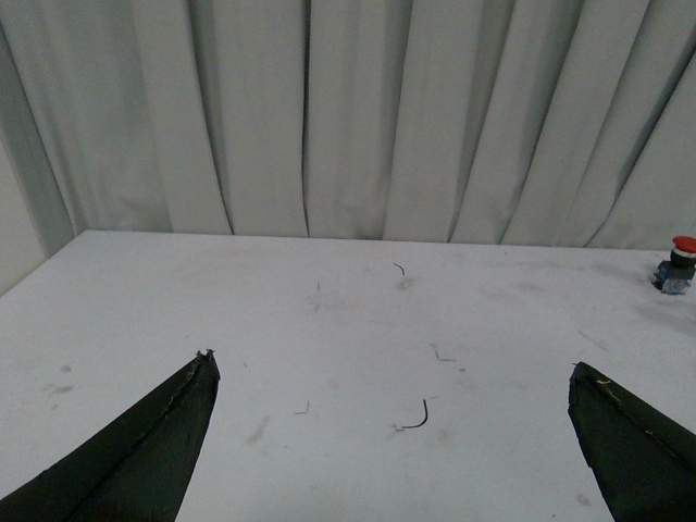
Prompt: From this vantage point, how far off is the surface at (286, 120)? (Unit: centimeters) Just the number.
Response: 57.6

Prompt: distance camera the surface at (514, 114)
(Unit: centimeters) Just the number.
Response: 57.2

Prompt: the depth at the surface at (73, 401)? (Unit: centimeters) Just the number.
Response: 40.9

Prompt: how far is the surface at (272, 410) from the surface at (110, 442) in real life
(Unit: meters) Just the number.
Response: 0.354

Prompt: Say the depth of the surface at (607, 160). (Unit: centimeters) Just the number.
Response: 60.6

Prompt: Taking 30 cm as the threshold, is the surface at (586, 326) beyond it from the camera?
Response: yes

